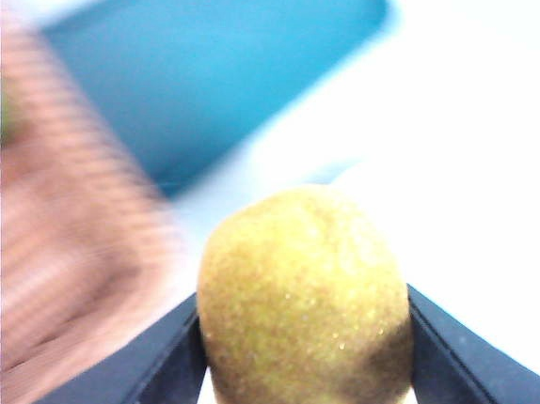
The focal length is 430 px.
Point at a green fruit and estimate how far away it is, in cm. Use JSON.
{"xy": [306, 328], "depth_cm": 8.6}
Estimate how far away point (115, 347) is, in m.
0.226
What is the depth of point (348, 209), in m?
0.102
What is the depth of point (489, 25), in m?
0.392
